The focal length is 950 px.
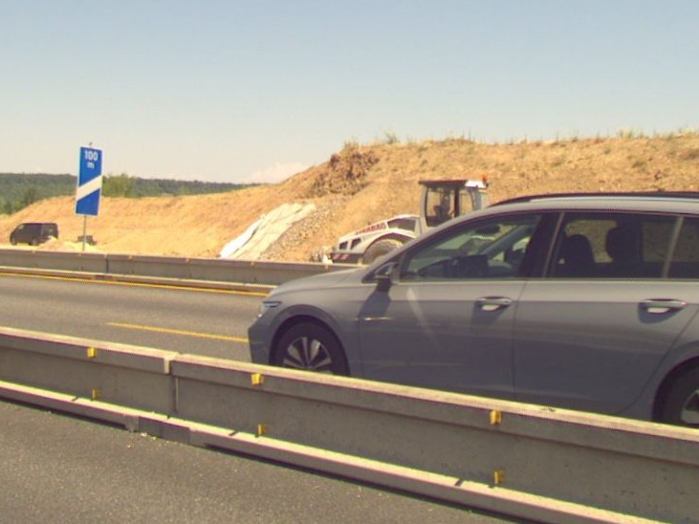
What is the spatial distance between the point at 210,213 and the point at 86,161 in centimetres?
5514

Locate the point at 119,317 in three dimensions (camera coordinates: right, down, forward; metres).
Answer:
(-2.91, 0.68, 11.88)

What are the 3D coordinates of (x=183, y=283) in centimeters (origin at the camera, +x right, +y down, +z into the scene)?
(-282, 34, 1596)

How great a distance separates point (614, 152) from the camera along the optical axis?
43.2 m

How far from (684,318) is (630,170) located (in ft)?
125

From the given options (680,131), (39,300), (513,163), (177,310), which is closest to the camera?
(177,310)

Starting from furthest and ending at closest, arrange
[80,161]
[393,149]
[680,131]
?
[393,149], [680,131], [80,161]

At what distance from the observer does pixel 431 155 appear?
1945 inches

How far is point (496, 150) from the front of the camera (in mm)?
47271

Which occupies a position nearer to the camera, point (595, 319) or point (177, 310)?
point (595, 319)

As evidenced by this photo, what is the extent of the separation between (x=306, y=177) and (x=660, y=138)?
2964 centimetres

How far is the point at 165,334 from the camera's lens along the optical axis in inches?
413

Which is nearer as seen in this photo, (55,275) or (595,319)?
(595,319)

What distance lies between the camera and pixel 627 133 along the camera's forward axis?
146ft

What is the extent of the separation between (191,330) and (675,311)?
22.5 feet

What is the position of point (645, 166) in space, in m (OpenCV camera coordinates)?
(12.42, -3.96, 41.15)

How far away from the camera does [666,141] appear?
4240 cm

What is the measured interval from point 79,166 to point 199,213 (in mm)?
57236

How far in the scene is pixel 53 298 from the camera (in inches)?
573

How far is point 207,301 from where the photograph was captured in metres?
14.0

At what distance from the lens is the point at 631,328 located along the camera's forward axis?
16.8 feet

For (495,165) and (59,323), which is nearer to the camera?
(59,323)

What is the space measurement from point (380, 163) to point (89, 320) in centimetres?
3979
